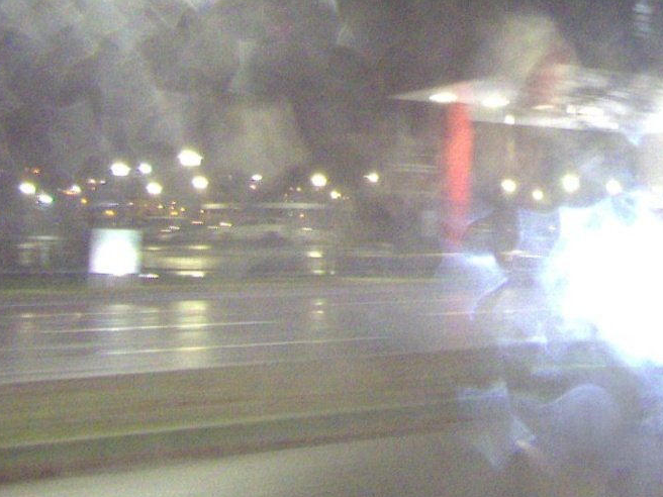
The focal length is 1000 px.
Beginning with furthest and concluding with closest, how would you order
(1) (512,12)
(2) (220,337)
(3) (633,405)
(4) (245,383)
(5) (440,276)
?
(1) (512,12)
(5) (440,276)
(2) (220,337)
(3) (633,405)
(4) (245,383)

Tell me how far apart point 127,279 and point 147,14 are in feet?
20.6

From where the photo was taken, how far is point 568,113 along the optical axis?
1038 inches

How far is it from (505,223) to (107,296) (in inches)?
678

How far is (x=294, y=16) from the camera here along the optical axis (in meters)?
27.2

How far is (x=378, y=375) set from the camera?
7473 millimetres

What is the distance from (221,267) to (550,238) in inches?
559

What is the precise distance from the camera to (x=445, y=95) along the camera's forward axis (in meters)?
47.7

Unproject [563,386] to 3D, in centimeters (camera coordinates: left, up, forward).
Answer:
(-179, -102, 758)

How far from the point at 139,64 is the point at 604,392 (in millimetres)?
17938

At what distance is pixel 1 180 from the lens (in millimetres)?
26883

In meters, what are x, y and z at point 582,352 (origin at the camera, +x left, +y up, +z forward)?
(-2.20, -0.87, 8.56)

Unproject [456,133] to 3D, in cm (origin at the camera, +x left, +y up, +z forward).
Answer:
(-611, 533, 4765)

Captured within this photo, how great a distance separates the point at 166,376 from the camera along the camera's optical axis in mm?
7446

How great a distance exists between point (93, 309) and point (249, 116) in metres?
11.4

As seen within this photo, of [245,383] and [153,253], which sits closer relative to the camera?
[245,383]

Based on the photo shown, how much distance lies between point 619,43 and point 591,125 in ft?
8.66

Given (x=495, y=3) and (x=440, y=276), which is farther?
(x=495, y=3)

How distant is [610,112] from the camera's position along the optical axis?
29.0 meters

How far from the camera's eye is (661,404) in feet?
25.0

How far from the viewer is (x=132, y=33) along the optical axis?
22888mm

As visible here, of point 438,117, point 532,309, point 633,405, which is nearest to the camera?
point 633,405
